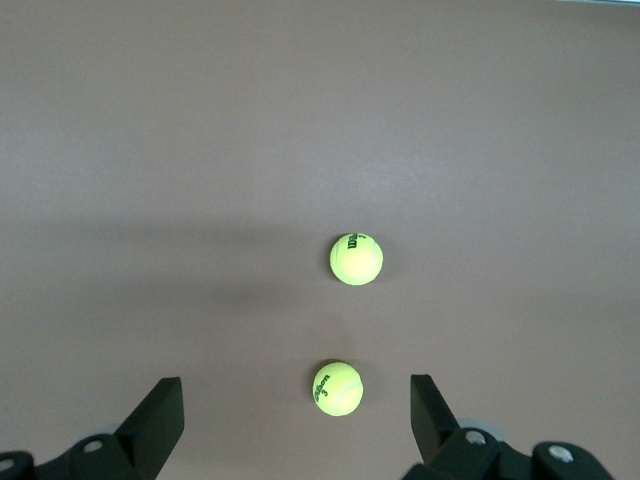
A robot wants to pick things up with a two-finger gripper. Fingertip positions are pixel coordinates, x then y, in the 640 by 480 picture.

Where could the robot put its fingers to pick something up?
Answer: [[305, 391], [368, 381]]

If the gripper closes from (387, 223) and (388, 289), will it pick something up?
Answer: No

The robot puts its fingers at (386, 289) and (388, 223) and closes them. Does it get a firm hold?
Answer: No

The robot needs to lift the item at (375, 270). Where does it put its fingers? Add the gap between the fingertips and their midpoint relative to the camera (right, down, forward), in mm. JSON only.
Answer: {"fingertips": [[328, 278], [381, 237]], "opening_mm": 87, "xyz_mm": [42, 22, 504]}

